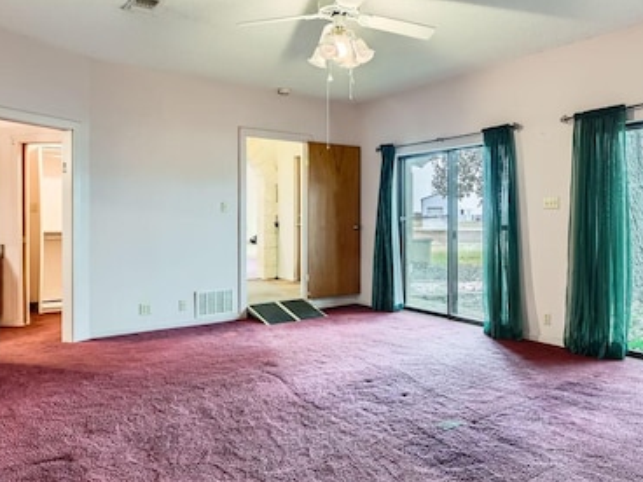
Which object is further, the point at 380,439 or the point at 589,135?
the point at 589,135

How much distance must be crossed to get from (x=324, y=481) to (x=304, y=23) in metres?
3.12

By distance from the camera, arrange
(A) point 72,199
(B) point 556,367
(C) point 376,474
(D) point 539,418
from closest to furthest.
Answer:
(C) point 376,474
(D) point 539,418
(B) point 556,367
(A) point 72,199

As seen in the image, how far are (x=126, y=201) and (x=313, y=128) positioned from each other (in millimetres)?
2375

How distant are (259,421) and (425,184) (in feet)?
12.6

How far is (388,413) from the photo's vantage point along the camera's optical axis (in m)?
3.17

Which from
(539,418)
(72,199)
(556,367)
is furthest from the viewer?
(72,199)

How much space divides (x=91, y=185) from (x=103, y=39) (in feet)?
4.54

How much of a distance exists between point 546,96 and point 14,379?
15.9ft

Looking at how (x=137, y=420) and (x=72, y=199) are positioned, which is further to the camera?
(x=72, y=199)

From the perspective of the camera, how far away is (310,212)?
6532mm

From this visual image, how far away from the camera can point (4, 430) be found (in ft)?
10.3

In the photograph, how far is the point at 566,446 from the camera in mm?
2604

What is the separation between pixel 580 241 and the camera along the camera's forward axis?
4.16 metres

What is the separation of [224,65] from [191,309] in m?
2.58

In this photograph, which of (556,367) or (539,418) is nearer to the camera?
(539,418)

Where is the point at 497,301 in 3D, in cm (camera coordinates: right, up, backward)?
(172, -58, -494)

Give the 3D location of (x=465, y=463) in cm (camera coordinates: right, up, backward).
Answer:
(70, -106, -249)

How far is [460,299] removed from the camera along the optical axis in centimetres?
578

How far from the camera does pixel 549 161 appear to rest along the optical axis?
4518mm

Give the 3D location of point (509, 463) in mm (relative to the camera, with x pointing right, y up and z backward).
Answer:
(907, -1063, -2467)

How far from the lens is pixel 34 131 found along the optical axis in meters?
5.95

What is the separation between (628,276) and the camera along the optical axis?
3974 mm
